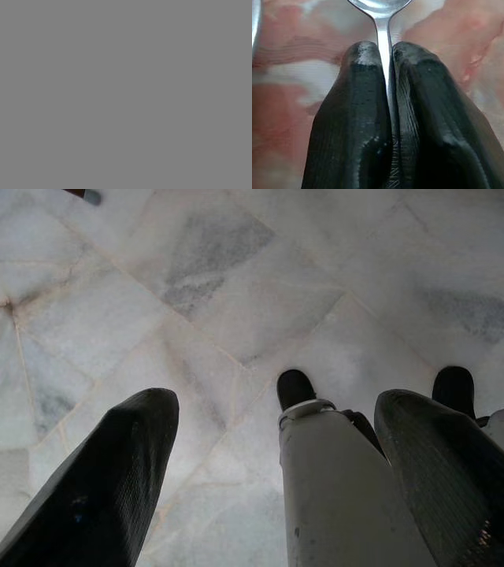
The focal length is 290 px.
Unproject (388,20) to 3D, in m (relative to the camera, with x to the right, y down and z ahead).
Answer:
(0.005, -0.033, 0.124)

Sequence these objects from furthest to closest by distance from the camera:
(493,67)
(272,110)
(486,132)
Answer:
(493,67)
(272,110)
(486,132)

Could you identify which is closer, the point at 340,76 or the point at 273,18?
the point at 340,76

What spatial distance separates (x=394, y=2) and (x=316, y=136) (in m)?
0.082

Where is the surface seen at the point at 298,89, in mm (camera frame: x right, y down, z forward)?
(-33, -2, 115)

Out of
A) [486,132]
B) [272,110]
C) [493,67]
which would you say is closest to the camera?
[486,132]

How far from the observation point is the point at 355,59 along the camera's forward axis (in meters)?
0.079

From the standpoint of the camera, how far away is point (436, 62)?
7.8 centimetres

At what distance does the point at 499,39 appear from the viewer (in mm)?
147

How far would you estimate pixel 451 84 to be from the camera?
7.1cm

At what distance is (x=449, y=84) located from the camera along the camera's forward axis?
0.071m

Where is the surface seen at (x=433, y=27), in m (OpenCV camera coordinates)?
(0.027, -0.034, 0.144)

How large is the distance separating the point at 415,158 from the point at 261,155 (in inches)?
2.28

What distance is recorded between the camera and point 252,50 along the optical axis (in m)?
0.069

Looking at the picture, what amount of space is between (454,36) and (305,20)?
0.246ft

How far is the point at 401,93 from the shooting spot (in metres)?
0.075

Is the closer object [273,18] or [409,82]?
[409,82]

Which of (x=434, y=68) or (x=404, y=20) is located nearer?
(x=434, y=68)

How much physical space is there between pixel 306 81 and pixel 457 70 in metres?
0.066

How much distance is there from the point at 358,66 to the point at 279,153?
0.047 meters

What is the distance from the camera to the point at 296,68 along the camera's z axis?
12.2cm

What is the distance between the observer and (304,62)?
124 millimetres

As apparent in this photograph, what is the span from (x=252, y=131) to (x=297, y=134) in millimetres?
17
